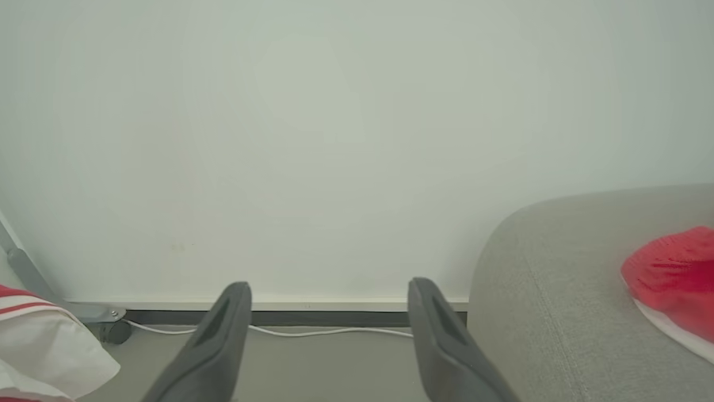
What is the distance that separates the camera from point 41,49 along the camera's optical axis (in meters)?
0.628

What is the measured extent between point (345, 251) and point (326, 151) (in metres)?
0.200

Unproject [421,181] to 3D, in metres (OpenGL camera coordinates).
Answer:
(0.104, 0.032, -0.669)

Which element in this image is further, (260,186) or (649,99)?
(260,186)

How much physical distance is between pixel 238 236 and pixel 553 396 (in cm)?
62.0

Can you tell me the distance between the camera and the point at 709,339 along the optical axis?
235 millimetres

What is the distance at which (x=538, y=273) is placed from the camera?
1.241 feet

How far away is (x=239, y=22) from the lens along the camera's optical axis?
0.587 meters

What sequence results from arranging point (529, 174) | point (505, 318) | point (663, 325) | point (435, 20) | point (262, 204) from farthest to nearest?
point (262, 204) > point (529, 174) > point (435, 20) > point (505, 318) > point (663, 325)

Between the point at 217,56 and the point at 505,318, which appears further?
the point at 217,56

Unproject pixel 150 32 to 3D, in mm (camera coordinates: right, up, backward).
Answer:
(-316, 257, -604)

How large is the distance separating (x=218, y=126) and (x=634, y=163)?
2.137 ft

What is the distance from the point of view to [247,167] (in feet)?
2.264

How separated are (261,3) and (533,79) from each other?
393mm

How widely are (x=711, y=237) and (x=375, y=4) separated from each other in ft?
1.522

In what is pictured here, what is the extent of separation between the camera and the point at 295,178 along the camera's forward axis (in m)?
0.689

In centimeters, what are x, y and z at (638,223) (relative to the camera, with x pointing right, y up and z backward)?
(27.0, -2.3, -39.4)

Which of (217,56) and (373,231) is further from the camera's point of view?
(373,231)

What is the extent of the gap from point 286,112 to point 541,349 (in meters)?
0.494

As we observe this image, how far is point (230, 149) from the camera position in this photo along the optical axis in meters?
0.677

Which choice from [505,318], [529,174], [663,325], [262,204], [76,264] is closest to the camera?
[663,325]

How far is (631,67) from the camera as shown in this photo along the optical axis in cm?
56.4

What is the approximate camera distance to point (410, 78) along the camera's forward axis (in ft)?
1.969
